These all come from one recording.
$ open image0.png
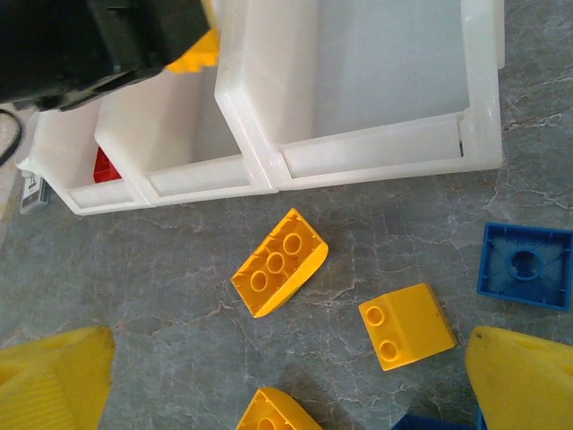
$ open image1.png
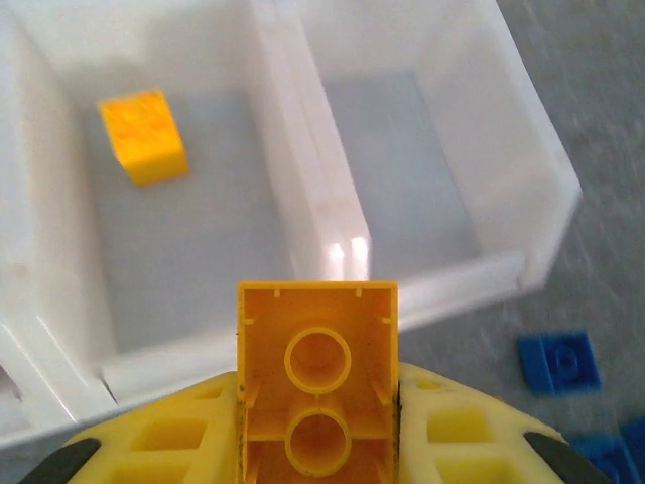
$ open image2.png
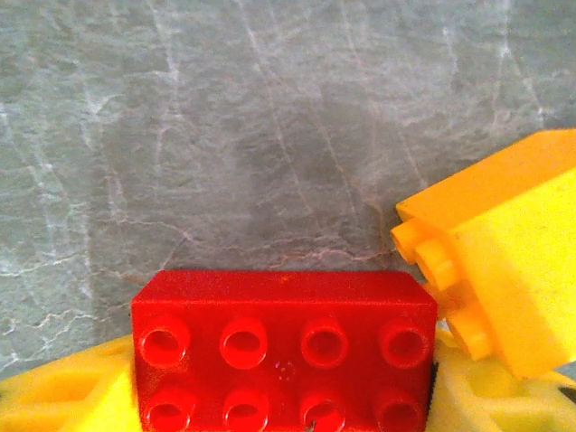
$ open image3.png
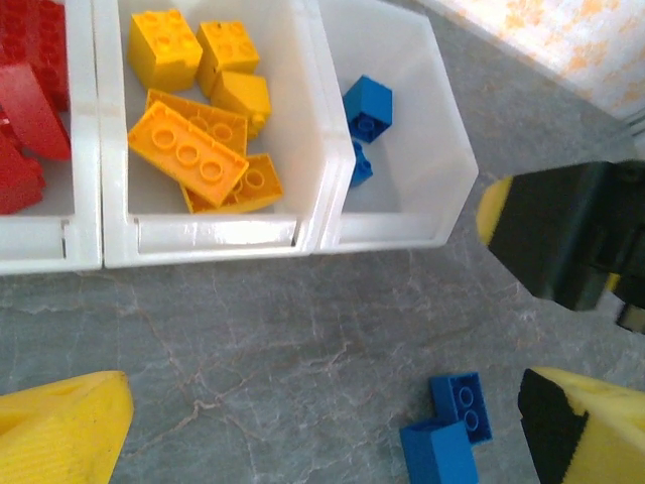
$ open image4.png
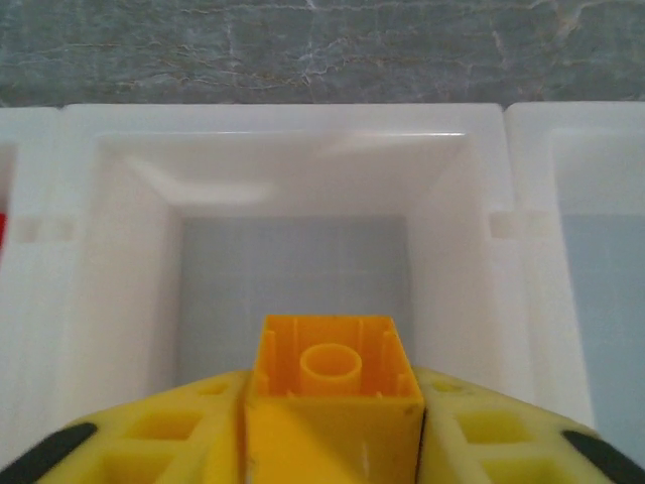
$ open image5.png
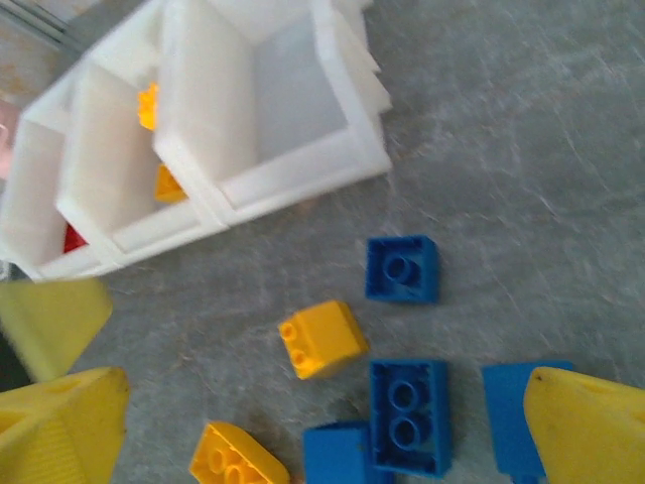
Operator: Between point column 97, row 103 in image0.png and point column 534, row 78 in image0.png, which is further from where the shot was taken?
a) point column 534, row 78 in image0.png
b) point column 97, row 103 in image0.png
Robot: b
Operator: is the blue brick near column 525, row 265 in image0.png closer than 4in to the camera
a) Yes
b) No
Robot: b
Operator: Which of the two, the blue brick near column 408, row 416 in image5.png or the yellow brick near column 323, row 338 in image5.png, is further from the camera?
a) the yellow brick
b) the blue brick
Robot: a
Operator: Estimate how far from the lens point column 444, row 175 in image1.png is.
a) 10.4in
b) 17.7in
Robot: a
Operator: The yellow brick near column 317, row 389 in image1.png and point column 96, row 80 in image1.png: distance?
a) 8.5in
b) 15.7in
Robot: a
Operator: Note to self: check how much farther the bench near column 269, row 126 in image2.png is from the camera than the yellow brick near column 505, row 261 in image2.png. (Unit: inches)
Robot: 1.1in
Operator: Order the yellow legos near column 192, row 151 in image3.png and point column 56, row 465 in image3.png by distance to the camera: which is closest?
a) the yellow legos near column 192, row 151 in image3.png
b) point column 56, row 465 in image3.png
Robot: b
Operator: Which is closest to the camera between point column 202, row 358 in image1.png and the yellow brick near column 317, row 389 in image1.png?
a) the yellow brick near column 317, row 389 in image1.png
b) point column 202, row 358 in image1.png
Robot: a
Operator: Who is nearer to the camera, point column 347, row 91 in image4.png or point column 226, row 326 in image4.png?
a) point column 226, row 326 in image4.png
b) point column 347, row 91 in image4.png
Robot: a
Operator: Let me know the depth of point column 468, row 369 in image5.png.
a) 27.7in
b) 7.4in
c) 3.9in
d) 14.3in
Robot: b
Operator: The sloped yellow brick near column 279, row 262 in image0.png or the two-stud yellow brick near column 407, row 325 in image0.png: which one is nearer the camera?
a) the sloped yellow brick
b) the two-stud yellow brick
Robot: b
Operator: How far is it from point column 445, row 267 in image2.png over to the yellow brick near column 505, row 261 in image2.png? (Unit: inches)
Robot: 0.4in
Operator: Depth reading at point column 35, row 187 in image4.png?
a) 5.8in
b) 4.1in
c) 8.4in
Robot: b
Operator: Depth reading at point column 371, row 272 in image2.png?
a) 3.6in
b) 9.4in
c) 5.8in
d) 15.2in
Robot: a
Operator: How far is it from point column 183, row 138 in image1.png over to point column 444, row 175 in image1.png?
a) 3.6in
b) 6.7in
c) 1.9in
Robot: b
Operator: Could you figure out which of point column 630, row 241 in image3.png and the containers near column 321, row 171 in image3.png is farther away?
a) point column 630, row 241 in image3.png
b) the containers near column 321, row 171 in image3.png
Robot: b
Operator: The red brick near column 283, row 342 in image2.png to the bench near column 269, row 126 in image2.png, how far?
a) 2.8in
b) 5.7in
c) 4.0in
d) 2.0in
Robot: d
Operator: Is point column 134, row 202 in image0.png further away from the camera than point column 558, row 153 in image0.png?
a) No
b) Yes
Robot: b
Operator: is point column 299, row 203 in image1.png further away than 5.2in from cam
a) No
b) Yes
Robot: b
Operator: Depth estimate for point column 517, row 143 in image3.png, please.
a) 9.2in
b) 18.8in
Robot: b
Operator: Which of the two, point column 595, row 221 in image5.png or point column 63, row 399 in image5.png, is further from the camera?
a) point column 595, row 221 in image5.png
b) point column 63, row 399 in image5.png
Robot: a
